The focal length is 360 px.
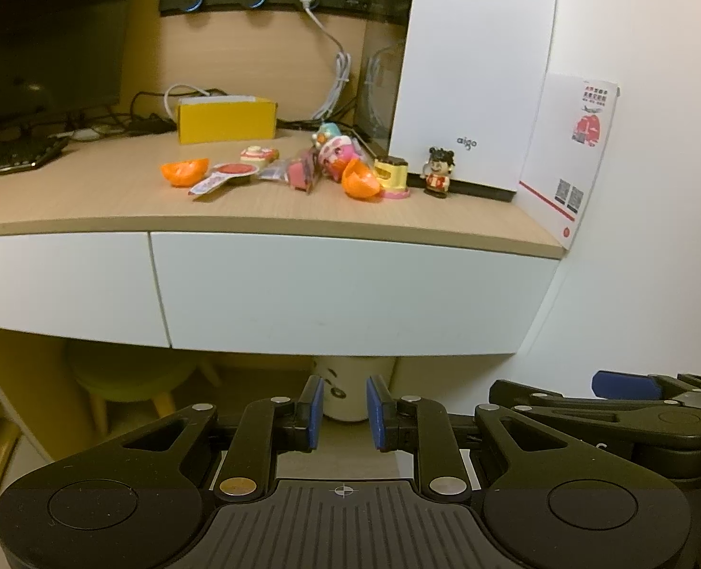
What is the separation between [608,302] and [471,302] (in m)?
0.174

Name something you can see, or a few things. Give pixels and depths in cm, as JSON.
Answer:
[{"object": "yellow box", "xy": [225, 119], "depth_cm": 62.3}]

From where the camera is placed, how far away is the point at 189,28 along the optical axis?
0.661m

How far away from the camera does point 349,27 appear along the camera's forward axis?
2.337 ft

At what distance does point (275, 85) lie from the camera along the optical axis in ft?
2.559

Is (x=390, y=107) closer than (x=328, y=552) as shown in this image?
No

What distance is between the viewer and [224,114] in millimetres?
615

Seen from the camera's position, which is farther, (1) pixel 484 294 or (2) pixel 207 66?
(2) pixel 207 66

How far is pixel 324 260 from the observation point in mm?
366

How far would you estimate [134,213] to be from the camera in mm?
315

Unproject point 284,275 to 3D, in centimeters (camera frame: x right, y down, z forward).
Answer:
(-6.9, -0.9, 37.0)

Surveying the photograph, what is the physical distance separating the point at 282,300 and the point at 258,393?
87.1 cm

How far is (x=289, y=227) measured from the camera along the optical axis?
34.3cm

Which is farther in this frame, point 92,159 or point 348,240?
point 92,159

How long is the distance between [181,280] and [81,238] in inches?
5.26

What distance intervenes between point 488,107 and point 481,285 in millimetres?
260

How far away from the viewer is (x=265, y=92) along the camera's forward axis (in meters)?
0.787

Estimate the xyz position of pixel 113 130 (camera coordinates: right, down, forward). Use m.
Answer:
(-0.611, -0.406, 0.700)
